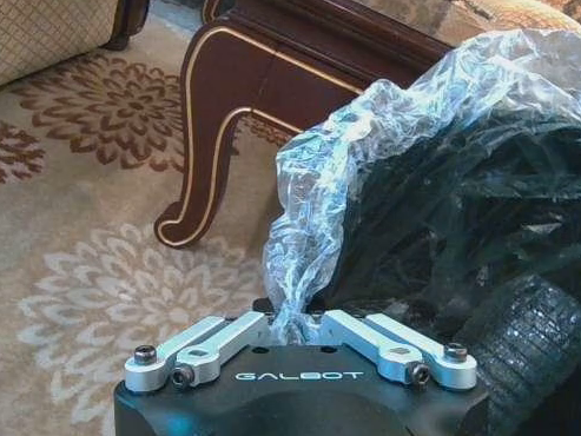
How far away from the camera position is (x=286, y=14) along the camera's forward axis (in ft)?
1.938

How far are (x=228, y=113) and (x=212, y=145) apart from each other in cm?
6.1

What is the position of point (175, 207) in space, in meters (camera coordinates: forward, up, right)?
(0.809, 0.018, -0.204)

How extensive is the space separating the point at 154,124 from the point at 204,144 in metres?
0.486

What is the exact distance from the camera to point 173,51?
1558mm

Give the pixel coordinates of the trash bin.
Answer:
(470, 217)

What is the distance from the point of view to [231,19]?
616mm

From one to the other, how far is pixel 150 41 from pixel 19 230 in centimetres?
102.1

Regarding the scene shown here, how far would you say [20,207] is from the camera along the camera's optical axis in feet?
2.501

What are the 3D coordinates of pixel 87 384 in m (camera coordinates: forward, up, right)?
(0.590, -0.216, -0.262)

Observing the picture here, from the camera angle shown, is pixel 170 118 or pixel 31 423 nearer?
pixel 31 423

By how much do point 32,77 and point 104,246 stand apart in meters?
0.586

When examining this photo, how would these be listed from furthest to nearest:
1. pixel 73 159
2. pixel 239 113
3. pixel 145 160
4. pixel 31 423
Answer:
pixel 145 160 → pixel 73 159 → pixel 239 113 → pixel 31 423

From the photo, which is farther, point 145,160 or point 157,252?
point 145,160

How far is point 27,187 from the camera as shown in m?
0.804

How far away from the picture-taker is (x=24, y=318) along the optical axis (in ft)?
2.027

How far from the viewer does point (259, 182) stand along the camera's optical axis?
1.135 m

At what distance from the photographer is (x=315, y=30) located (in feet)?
1.951
